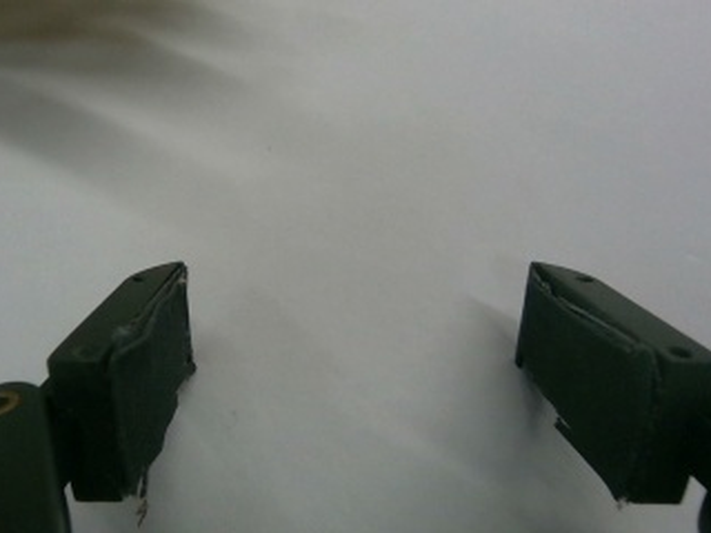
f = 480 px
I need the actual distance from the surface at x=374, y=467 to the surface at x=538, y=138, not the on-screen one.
Roughly 10.1 centimetres.
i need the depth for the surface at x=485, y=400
Roughly 10.4 centimetres.
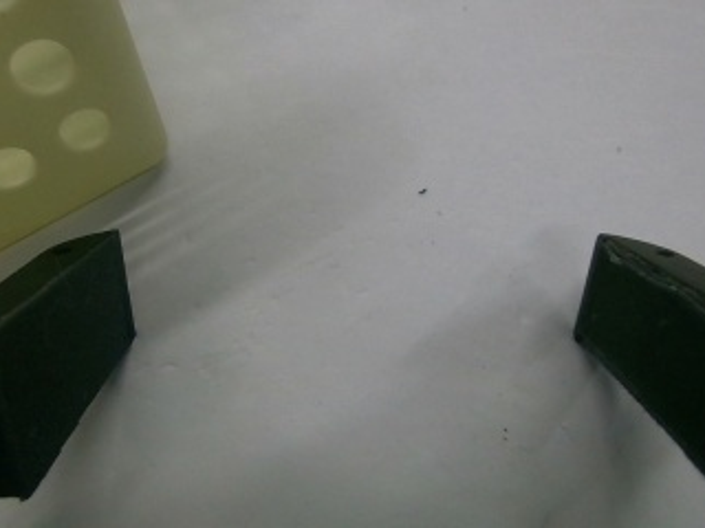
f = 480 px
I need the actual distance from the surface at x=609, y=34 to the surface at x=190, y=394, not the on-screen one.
Roughly 14.6 centimetres.
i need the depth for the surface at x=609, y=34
Roughly 13.9 centimetres.
